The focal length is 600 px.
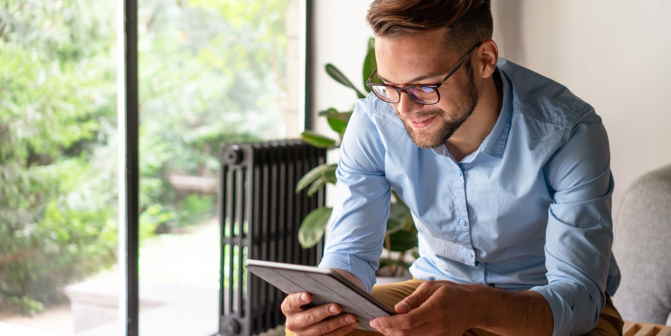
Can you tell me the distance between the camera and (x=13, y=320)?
2187mm

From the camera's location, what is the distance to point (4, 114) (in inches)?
84.7

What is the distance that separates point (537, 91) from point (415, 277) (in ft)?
1.86

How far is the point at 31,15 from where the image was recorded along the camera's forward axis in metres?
2.23

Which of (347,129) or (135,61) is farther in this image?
(135,61)

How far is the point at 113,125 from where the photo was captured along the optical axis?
10.9 feet

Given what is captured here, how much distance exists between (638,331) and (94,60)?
101 inches

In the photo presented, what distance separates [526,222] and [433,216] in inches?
8.4

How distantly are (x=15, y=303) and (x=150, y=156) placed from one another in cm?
236

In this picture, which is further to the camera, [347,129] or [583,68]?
[583,68]

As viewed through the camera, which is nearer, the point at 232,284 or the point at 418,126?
the point at 418,126

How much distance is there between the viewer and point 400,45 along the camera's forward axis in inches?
48.2

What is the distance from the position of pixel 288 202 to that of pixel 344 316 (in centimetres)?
165

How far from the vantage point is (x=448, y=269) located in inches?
59.2

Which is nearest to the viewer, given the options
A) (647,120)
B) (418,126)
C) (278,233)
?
(418,126)

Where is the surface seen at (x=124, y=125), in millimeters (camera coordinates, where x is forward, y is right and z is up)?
(2232, -779, 155)

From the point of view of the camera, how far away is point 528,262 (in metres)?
1.43

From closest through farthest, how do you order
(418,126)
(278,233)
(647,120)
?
1. (418,126)
2. (647,120)
3. (278,233)

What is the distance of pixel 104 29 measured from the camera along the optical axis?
2.93 metres

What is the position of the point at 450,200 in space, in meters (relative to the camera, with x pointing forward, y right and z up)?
(1.41, 0.27, -0.08)

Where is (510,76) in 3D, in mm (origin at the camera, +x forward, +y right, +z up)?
(1405, 408, 212)

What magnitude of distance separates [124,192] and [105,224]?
3.19ft

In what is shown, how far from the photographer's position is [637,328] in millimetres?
1691
